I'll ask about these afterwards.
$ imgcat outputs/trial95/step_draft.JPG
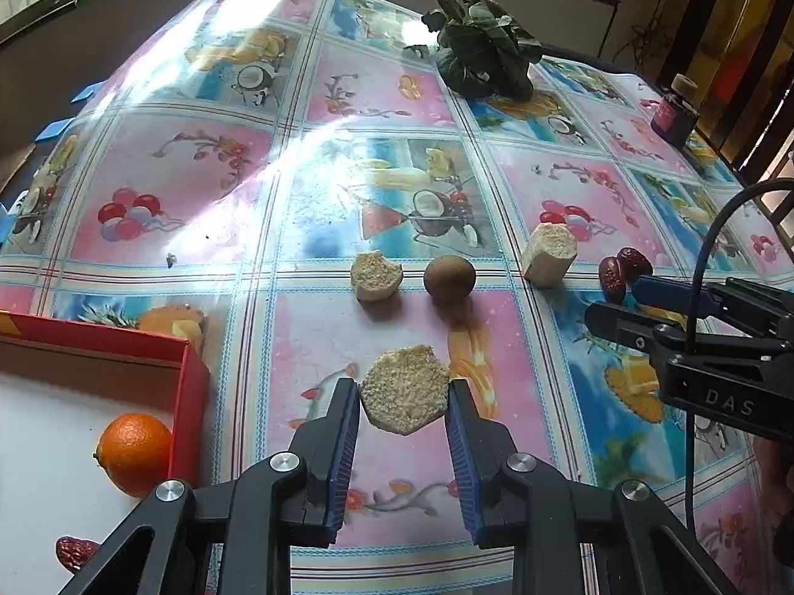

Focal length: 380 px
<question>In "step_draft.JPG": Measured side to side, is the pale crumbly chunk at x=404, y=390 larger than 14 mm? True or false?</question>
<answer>true</answer>
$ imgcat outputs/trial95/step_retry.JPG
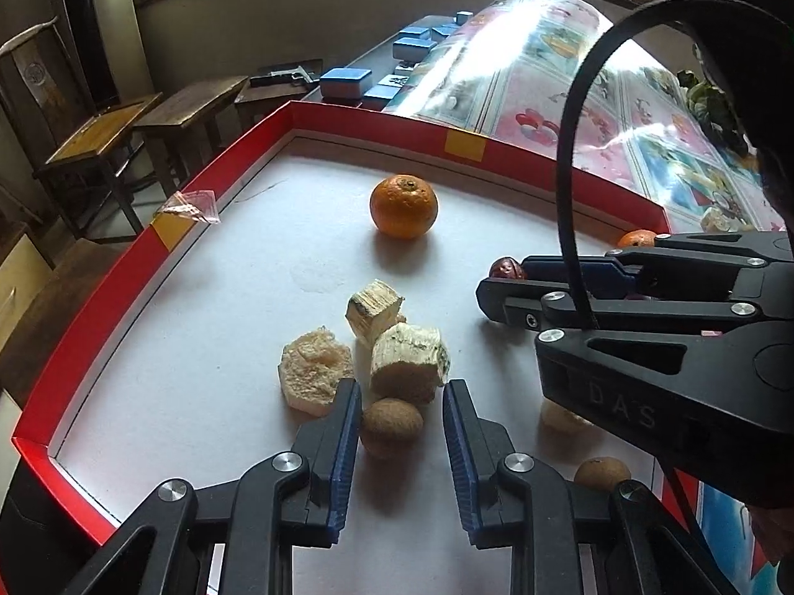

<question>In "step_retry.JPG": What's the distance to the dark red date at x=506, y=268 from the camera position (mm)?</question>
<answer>166 mm</answer>
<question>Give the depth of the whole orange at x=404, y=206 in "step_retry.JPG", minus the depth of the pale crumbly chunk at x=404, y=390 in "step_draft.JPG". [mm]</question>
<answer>58 mm</answer>
